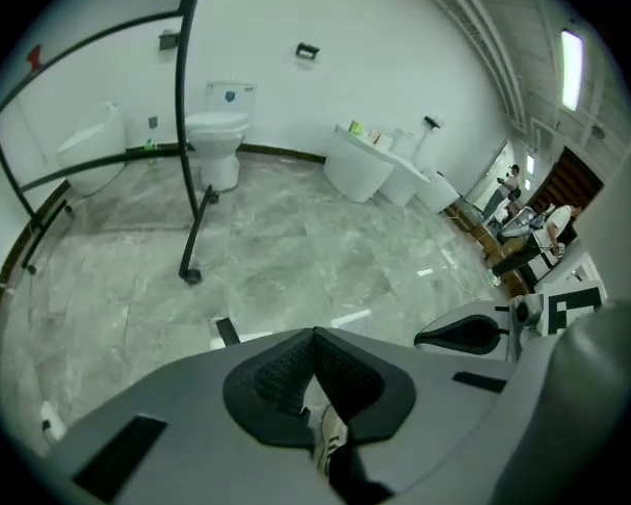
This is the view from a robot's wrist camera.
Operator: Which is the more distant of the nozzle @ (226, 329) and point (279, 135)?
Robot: point (279, 135)
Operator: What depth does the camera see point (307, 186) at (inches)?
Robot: 48.4
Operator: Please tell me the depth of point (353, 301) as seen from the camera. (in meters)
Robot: 0.689
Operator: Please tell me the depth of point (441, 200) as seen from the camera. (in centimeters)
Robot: 197.2
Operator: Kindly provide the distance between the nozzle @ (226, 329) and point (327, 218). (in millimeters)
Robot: 843
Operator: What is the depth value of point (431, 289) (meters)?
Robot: 0.927
